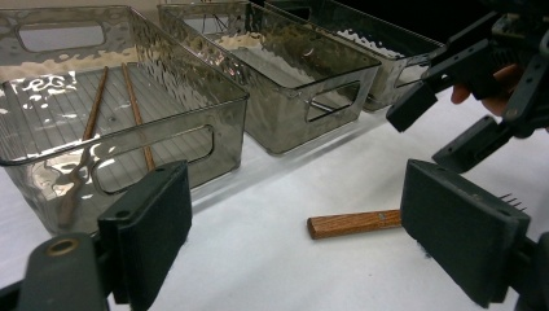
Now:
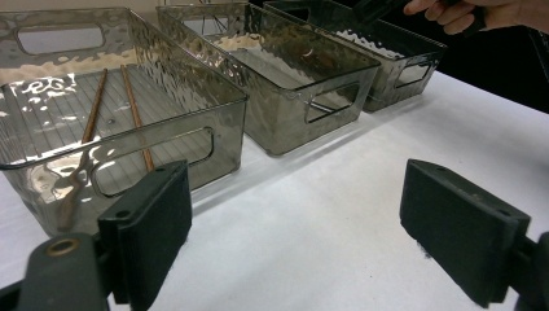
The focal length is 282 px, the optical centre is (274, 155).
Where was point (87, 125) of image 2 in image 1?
[88, 122]
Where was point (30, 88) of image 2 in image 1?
[31, 86]
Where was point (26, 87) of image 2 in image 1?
[27, 84]
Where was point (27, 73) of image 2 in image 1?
[28, 70]
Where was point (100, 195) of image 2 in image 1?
[101, 192]
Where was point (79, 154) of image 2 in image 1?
[80, 152]
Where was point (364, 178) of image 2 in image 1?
[364, 177]
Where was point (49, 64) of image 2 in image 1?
[50, 61]
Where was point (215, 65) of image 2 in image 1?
[216, 64]
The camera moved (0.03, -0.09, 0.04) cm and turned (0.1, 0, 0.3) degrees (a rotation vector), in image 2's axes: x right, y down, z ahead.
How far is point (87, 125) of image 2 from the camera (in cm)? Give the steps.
Same point in image 1: (88, 122)
Lens distortion: small
Without the rotation = (88, 122) rotated by (-0.1, 0, -0.3) degrees = (88, 123)
Disparity in y = 123 - 125 = -2 px, too small to triangulate
Depth ~ 27.3 cm
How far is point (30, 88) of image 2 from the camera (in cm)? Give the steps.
Same point in image 1: (31, 86)
Lens distortion: small
Without the rotation = (31, 86) rotated by (-0.1, 0, -0.3) degrees = (31, 88)
Disparity in x = 31 - 30 = 1 px, too small to triangulate
Depth ~ 31.6 cm
